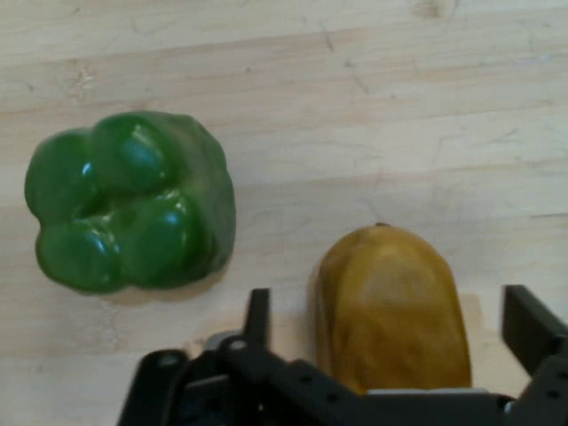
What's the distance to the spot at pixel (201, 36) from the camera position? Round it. 27 cm, roughly.
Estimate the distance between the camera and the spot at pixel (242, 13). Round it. Roughly 27 cm from the viewpoint.
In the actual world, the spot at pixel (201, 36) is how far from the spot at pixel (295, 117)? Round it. It's about 7 cm.
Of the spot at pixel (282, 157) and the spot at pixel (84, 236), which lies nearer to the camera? The spot at pixel (84, 236) is nearer.
